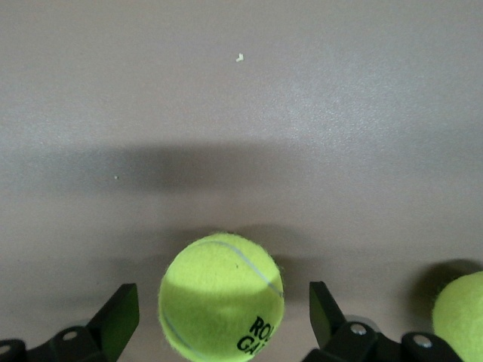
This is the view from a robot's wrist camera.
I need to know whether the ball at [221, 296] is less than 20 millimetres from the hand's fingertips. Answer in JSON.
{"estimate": false}
